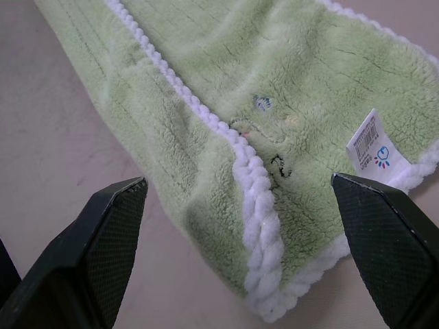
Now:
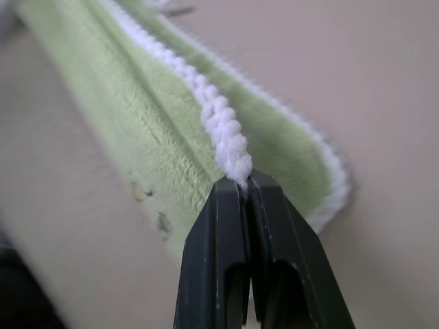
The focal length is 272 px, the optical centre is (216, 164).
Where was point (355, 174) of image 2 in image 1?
hidden
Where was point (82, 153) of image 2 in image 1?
[73, 133]
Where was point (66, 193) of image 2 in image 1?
[52, 179]
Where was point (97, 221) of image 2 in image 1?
hidden
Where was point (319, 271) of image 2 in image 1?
on the gripper
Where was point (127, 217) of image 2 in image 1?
hidden
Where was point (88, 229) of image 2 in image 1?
hidden
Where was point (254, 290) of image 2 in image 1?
on the gripper
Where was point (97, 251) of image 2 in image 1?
hidden
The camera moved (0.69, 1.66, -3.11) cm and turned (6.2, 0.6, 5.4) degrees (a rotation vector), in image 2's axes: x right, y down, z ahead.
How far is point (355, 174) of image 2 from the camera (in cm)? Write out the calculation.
Match in image 1: hidden, so can't triangulate
Estimated depth: about 15.0 cm
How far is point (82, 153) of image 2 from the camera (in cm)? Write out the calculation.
Match in image 1: (73, 133)
Lens distortion: small
Corrected for the turn = (73, 133) rotated by (-6.2, -0.6, -5.4) degrees = (69, 176)
Disparity in y = 176 - 153 = 23 px
Pixels from centre = 176 - 164 = 12 px
Depth = (focal length * move down - pixels from centre * move ahead) / disparity = (272 * 1.66 - 12 * (-3.11)) / 23 = (451.52 - (-37.32)) / 23 = 488.84 / 23 = 21.3 cm
